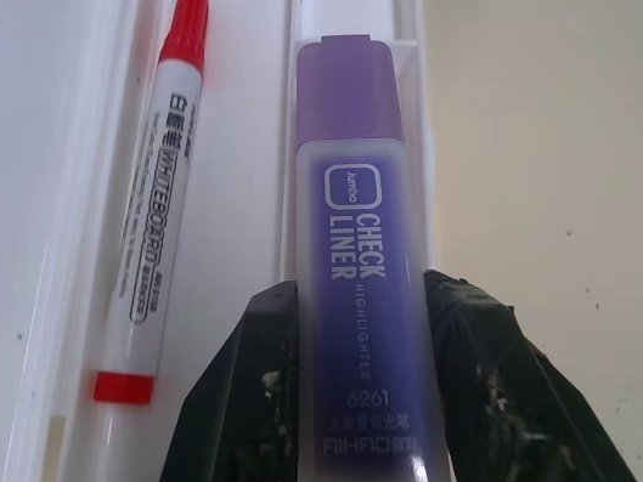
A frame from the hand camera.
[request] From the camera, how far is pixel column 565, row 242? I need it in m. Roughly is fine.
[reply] 0.14 m, roughly.
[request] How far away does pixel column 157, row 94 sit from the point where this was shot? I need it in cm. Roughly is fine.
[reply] It's 14 cm away.
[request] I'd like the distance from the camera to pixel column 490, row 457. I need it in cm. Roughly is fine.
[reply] I'd estimate 6 cm.
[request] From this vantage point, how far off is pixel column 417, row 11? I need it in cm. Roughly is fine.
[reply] 16 cm.
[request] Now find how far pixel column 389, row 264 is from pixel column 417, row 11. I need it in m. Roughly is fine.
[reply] I get 0.11 m.
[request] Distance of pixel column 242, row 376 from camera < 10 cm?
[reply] yes
